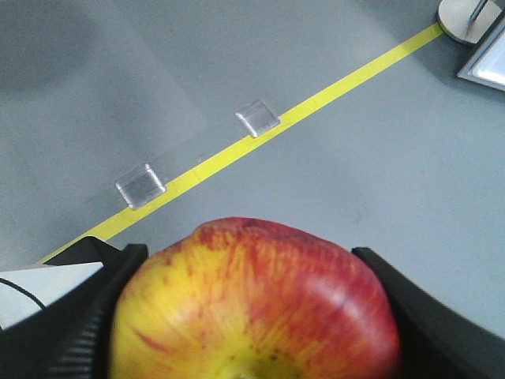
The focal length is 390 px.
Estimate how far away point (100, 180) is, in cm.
117.8
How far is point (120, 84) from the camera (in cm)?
133.8
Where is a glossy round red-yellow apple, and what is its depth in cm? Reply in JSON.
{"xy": [249, 299], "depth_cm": 8.5}
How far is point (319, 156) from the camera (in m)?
1.25
